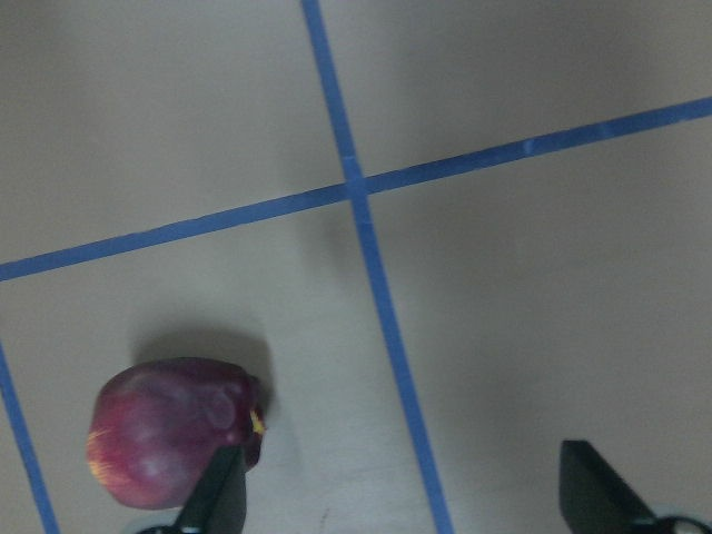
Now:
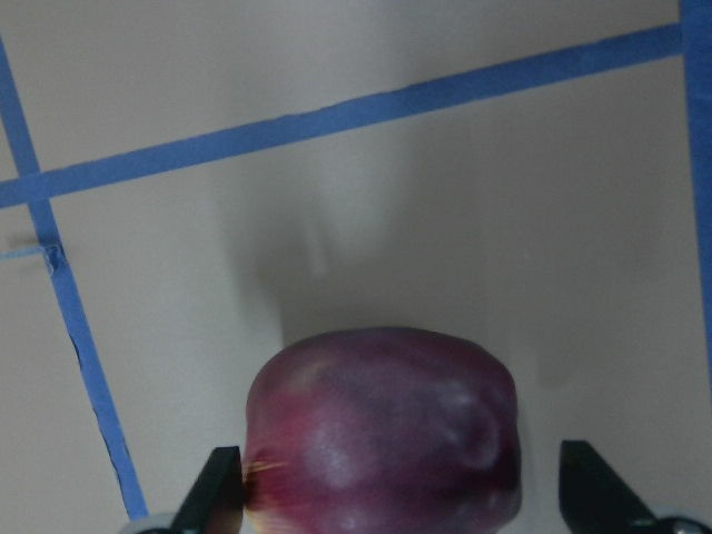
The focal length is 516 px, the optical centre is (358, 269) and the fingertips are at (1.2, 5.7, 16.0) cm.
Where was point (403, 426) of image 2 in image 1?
[177, 408]
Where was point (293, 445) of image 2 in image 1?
[115, 420]
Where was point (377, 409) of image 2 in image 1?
[164, 400]
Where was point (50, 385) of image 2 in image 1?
out of view
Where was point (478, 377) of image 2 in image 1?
[223, 379]
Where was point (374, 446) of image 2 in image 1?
[160, 419]
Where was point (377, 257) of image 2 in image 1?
[190, 317]
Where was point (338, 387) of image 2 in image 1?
[144, 390]
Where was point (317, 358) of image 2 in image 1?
[135, 375]
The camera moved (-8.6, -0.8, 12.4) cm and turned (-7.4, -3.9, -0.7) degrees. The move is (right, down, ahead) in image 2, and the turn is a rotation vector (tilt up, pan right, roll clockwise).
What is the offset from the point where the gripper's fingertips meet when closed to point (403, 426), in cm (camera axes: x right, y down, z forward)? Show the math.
Same point in image 1: (177, 408)
Lens distortion: small
Without the rotation = (177, 408) rotated by (7.4, 3.9, 0.7) degrees = (218, 335)
Parallax in x = 218 - 403 = -185 px
Pixels from centre = 218 - 358 = -140 px
Depth = (focal length × move right - pixels from centre × move ahead) / parallax = (516 × (-8.6) - (-140) × 12.4) / (-185) = (-4437.6 - (-1736)) / (-185) = -2701.6 / (-185) = 14.6 cm
Right of the camera = (x - centre x) × depth / focal length = (403 - 358) × 14.6 / 516 = 1.3 cm
Down from the camera = (y - centre y) × depth / focal length = (426 - 269) × 14.6 / 516 = 4.4 cm
From the fingertips = (right, down, depth) - fingertips = (1.3, 4.4, 14.6) - (1.2, 5.7, 16.0) = (0.1, -1.3, -1.4) cm
Between the fingers? maybe
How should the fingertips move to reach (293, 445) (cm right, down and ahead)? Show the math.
Same point in image 1: (115, 420)
Lens distortion: small
Without the rotation = (115, 420) rotated by (7.4, 3.9, 0.7) degrees = (161, 344)
Parallax in x = 161 - 293 = -132 px
Pixels from centre = 161 - 358 = -197 px
Depth = (focal length × move right - pixels from centre × move ahead) / parallax = (516 × (-8.6) - (-197) × 12.4) / (-132) = (-4437.6 - (-2442.8)) / (-132) = -1994.8 / (-132) = 15.1 cm
Right of the camera = (x - centre x) × depth / focal length = (293 - 358) × 15.1 / 516 = -1.9 cm
Down from the camera = (y - centre y) × depth / focal length = (445 - 269) × 15.1 / 516 = 5.2 cm
From the fingertips = (right, down, depth) - fingertips = (-1.9, 5.2, 15.1) - (1.2, 5.7, 16.0) = (-3.1, -0.5, -0.9) cm
Between the fingers? maybe
